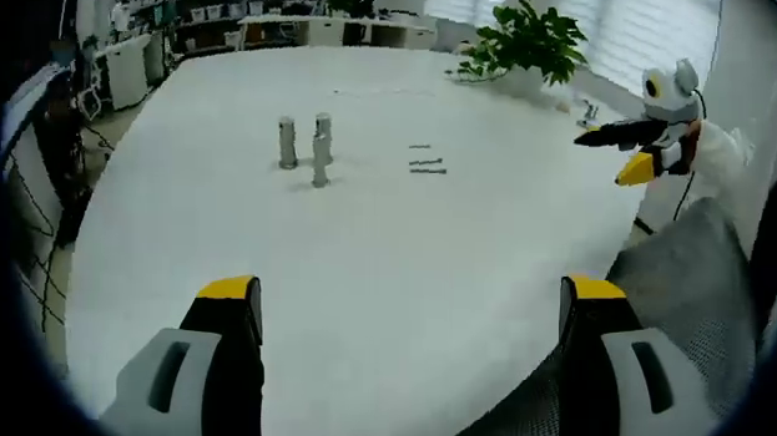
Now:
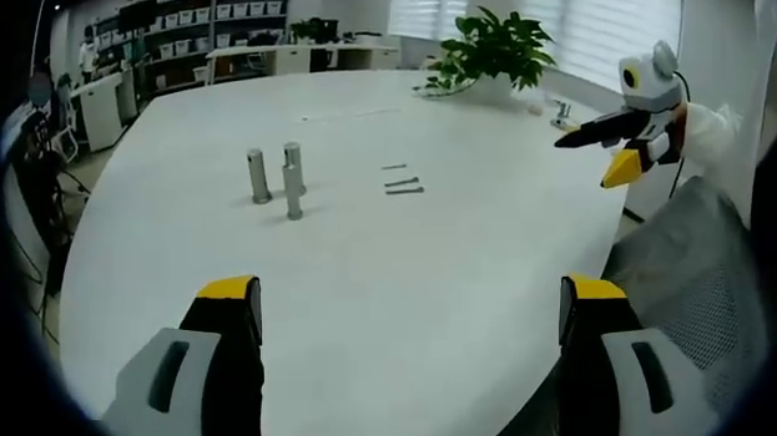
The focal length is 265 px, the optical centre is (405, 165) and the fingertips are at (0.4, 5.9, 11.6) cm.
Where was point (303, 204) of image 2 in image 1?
[329, 173]
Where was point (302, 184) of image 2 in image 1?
[329, 155]
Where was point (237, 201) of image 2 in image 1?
[264, 166]
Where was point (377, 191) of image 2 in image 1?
[402, 168]
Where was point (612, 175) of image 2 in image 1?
[627, 174]
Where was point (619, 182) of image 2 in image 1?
[633, 182]
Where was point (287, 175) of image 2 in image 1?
[317, 144]
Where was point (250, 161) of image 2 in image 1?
[281, 128]
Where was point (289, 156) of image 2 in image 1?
[320, 126]
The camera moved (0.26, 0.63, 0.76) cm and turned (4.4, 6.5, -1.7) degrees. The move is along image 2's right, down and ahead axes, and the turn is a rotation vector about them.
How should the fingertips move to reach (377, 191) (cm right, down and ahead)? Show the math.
In image 1: (402, 168)
Lens distortion: small
With the camera's turn undone = (402, 168) rotated by (-4.4, -6.5, 1.7) degrees = (371, 188)
Disparity in x = 371 - 377 = -6 px, too small to triangulate
Estimated depth ~ 34.6 cm
Right of the camera = (x - centre x) * depth / focal length = (377 - 405) * 34.6 / 265 = -3.7 cm
Down from the camera = (y - centre y) * depth / focal length = (191 - 165) * 34.6 / 265 = 3.4 cm
Offset = (right, down, depth) - fingertips = (-3.7, 3.4, 34.6) - (0.4, 5.9, 11.6) = (-4.1, -2.5, 23.0) cm
Would closing now pinch that exact spot? no
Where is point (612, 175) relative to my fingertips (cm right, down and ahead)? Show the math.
In image 1: (627, 174)
Lens distortion: too large to triangulate
Estimated depth ~ 17.9 cm
Right of the camera ~ 18.1 cm
Down from the camera ~ 0.8 cm
Offset = (right, down, depth) - fingertips = (18.1, 0.8, 17.9) - (0.4, 5.9, 11.6) = (17.7, -5.1, 6.3) cm
Would closing now pinch that exact spot? no
